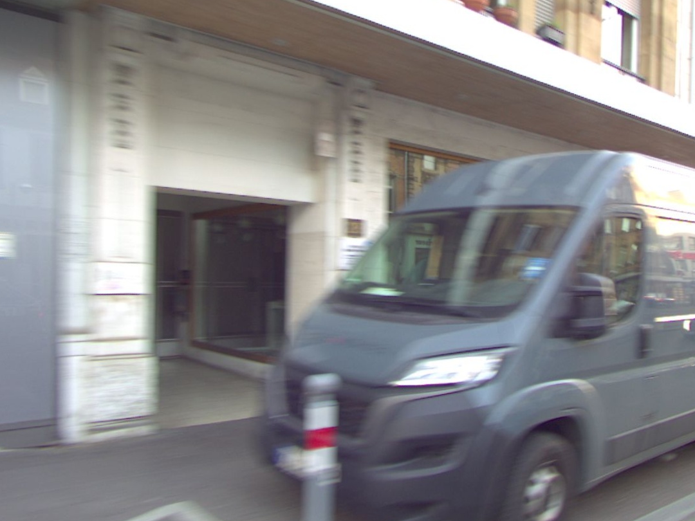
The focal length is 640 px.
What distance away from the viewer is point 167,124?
6546 millimetres

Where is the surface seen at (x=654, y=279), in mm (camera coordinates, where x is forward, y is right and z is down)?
(4165, 2052, 123)

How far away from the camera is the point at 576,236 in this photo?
3.74 m

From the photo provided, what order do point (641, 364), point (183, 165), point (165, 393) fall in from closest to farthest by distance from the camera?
point (641, 364) < point (183, 165) < point (165, 393)

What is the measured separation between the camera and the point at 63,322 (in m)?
5.66

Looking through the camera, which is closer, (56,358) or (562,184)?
(562,184)

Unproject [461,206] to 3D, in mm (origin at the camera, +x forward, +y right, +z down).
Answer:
(4588, 826, -369)

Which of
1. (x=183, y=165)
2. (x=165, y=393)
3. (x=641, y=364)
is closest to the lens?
(x=641, y=364)

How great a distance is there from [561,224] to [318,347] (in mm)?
1651

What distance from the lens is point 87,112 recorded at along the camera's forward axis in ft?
19.2

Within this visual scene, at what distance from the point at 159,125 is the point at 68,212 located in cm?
130

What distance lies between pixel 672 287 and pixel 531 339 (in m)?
1.61

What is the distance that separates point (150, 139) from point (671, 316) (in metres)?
4.91

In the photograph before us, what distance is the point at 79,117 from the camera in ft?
19.0

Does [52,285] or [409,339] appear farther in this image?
[52,285]

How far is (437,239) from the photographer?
5.71 m

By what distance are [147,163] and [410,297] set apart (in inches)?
131

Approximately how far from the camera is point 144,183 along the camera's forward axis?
6.08 meters

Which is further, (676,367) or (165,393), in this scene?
(165,393)

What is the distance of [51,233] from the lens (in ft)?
18.1

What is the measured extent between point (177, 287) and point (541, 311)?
8276 mm

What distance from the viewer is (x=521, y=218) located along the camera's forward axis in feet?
17.4

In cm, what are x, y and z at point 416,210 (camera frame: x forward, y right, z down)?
(500, 55, -37)
